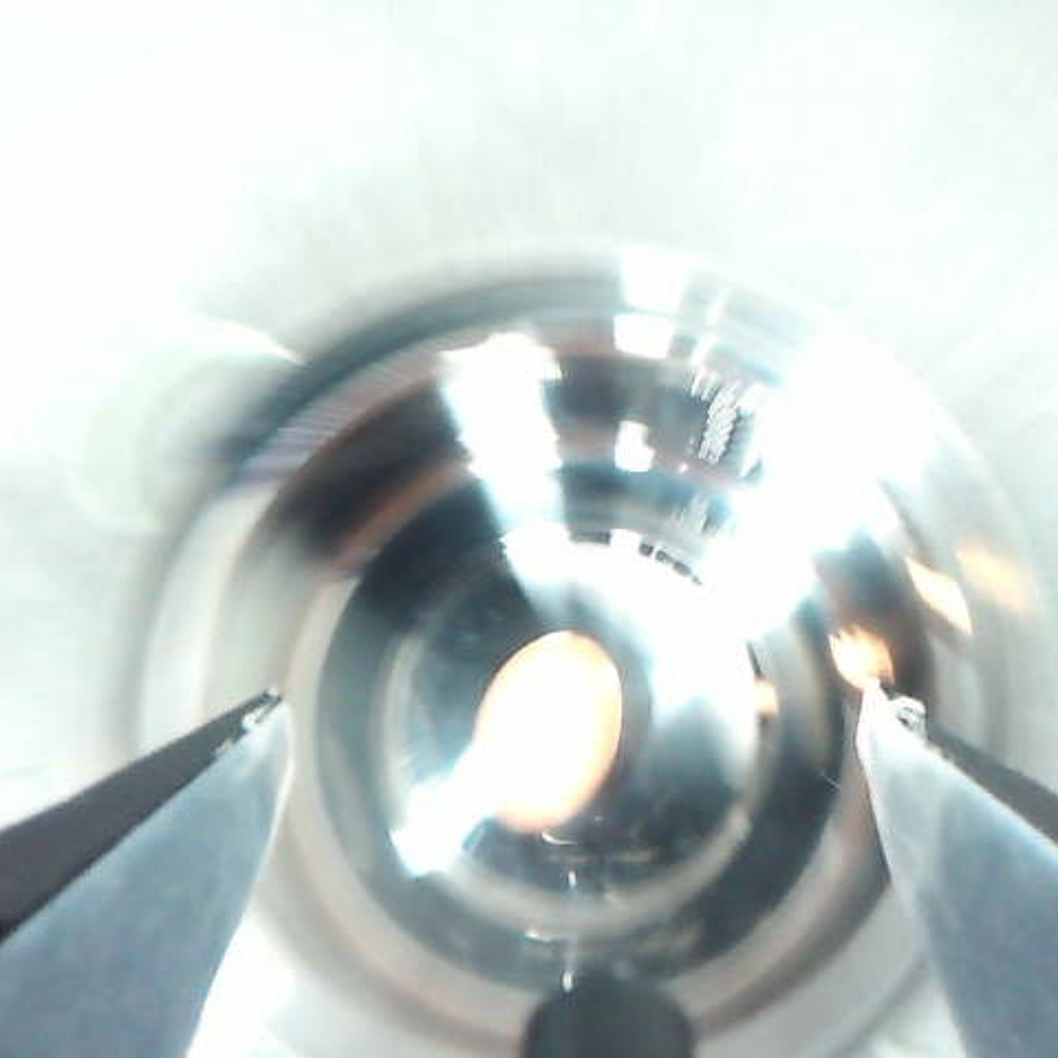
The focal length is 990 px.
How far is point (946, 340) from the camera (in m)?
0.412
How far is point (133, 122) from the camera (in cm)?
44.4
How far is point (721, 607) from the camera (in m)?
0.346
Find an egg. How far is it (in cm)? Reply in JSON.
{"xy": [545, 728], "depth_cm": 34.0}
